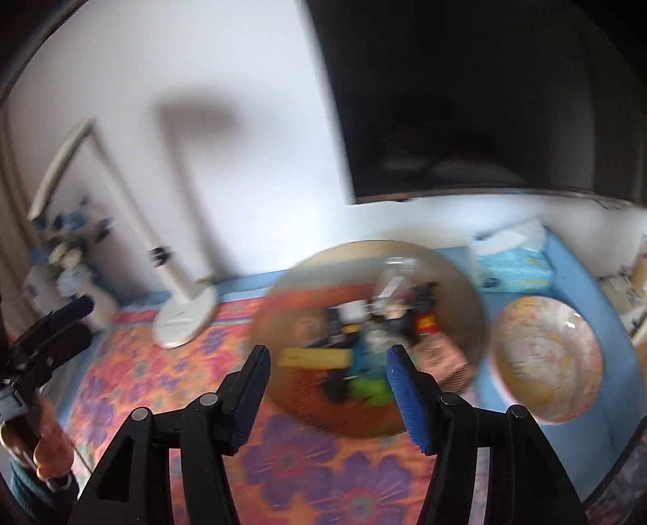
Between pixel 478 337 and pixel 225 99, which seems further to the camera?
pixel 225 99

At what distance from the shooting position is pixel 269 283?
0.464 m

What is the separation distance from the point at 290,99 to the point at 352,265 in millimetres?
264

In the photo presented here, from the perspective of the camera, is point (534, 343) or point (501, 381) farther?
point (534, 343)

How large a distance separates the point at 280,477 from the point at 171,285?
1.265 feet

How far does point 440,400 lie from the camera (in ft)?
0.249

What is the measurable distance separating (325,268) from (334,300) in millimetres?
50

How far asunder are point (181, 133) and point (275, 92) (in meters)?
0.173

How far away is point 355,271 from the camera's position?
366mm

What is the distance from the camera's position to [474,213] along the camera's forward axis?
0.366m

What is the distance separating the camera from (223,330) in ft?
1.287

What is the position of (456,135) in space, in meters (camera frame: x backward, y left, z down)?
(-0.208, -0.141, -0.165)

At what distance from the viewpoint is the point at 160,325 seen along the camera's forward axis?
42.0 centimetres

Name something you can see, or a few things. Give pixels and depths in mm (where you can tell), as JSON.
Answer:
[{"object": "bowl", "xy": [465, 291], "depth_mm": 258}, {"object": "tissue box", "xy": [514, 263], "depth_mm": 292}, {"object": "flowered plate", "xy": [546, 360]}, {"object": "gold bar", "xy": [316, 358], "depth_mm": 284}]

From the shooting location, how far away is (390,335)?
0.299 m

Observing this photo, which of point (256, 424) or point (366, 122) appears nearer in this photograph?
point (366, 122)

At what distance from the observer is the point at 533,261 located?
0.283 metres

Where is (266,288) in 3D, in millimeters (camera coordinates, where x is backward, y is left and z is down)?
(-440, 107, 3)
